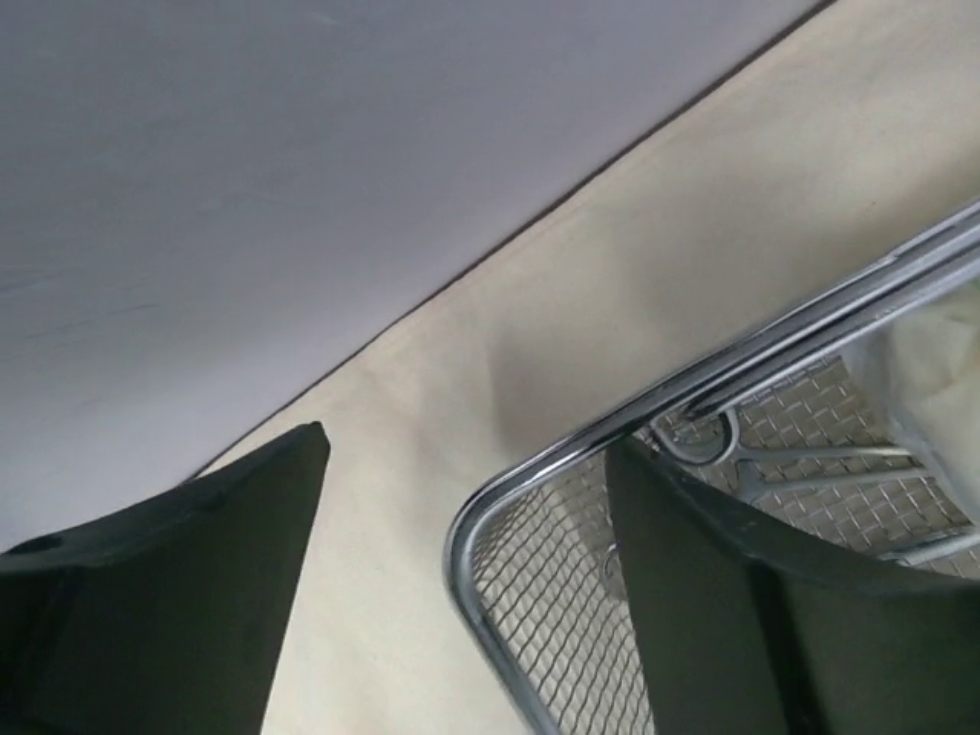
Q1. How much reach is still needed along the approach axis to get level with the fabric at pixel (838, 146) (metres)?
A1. approx. 0.074 metres

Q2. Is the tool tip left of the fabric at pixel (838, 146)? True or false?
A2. true

